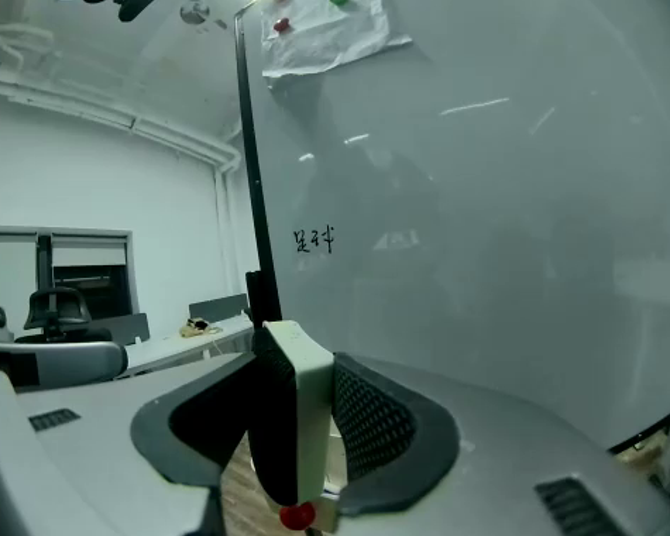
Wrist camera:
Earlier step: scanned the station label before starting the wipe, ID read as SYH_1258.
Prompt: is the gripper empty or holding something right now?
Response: It's holding a black and white block between its fingers.

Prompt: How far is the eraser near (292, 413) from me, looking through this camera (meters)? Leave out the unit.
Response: 0.09

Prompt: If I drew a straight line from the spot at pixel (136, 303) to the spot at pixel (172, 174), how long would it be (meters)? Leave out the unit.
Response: 1.51

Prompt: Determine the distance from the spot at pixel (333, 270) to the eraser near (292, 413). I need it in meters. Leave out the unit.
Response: 0.16

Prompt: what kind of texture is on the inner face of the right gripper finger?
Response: It has a dark, grid-like textured pattern.

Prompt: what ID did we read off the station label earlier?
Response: SYH_1258

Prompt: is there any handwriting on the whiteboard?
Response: Yes, in black.

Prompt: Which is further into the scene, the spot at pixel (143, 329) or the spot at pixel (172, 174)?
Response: spot at pixel (172, 174)

